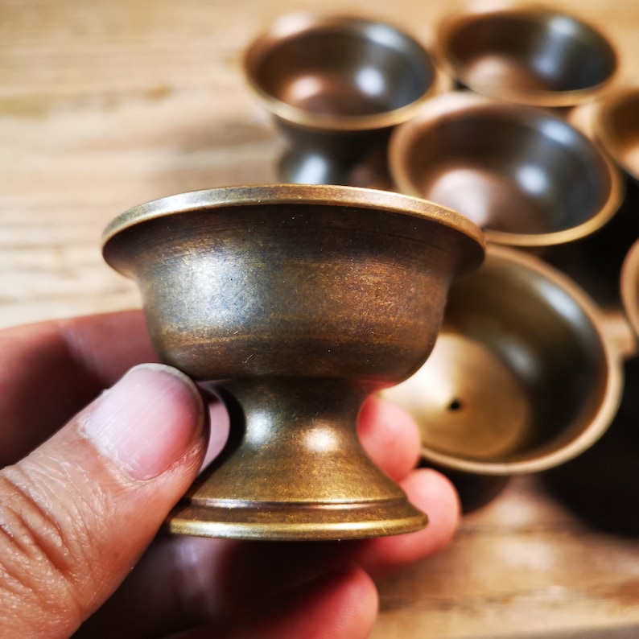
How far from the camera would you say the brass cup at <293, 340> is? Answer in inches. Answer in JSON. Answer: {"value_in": 4.8}
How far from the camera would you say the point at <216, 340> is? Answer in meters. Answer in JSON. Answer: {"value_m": 0.124}
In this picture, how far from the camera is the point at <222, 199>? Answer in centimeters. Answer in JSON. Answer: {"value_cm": 11.4}
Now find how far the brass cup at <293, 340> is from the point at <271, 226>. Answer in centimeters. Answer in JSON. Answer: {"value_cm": 1.5}
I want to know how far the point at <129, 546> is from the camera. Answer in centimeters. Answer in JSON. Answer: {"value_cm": 13.0}
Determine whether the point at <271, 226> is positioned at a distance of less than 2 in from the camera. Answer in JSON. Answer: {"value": false}
